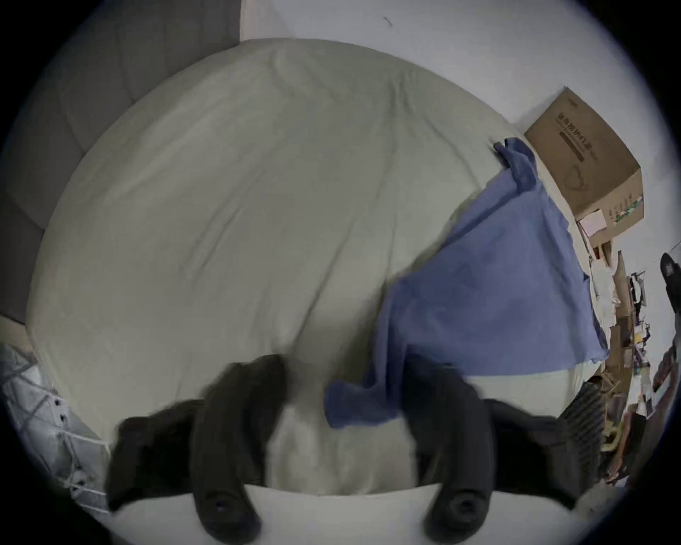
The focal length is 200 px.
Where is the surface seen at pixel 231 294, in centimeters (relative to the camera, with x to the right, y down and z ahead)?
(-6.5, 1.3, 10.8)

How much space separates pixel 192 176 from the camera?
126 mm

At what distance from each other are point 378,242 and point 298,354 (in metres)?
0.091

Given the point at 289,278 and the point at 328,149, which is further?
the point at 328,149

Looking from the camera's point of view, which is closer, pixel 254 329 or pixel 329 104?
pixel 254 329

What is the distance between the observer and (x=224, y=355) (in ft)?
0.318

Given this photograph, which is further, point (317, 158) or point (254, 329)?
point (317, 158)

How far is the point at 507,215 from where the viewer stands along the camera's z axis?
0.210 metres

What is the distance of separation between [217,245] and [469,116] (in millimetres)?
572

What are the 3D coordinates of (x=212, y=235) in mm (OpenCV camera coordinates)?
(-86, -25, 116)

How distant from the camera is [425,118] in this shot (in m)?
0.237

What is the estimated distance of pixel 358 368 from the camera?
0.111 meters

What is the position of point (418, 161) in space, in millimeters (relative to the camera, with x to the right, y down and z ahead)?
(83, -120, 184)

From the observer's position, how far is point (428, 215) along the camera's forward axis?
15.9 centimetres

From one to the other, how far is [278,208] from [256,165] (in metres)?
0.050

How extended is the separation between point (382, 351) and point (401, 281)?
5.1 centimetres

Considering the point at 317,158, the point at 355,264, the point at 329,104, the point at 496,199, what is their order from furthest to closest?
the point at 496,199 → the point at 329,104 → the point at 317,158 → the point at 355,264

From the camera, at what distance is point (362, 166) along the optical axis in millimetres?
161

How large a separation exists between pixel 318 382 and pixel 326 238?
9.0 cm

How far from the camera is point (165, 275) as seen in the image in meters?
0.101

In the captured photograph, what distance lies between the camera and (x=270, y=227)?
12.6cm

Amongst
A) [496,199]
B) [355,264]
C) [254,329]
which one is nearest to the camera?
[254,329]

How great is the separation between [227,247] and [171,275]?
45 millimetres
